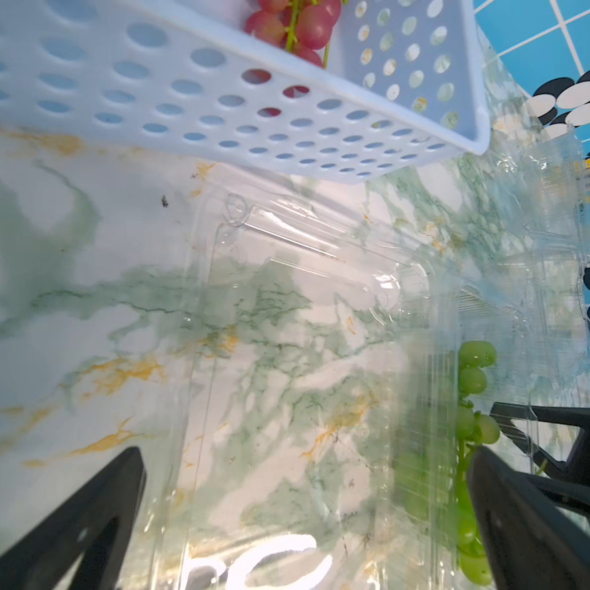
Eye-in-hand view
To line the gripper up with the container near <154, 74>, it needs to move 4.0 cm to the left.
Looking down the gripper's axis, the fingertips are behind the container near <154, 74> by 4.1 cm.
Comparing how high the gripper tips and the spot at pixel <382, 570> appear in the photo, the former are higher.
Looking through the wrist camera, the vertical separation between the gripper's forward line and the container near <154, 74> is 9.4 cm up.
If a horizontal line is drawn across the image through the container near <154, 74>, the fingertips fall below it.
